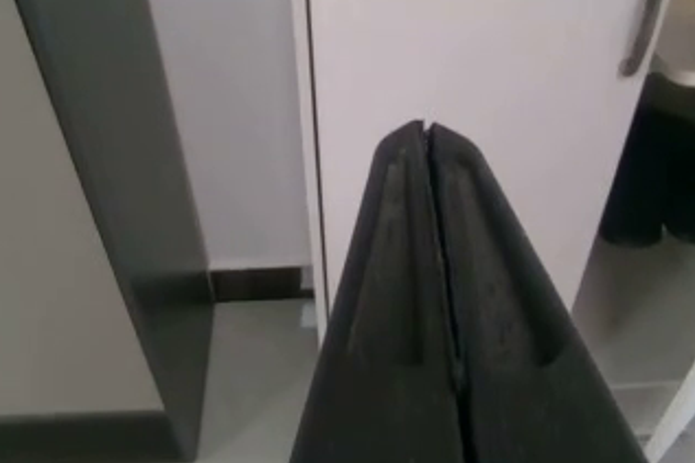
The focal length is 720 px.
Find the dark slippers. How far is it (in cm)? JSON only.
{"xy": [667, 181], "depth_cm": 78.8}
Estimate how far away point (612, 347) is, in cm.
96.7
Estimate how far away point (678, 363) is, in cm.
91.5
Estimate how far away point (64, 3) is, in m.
0.59
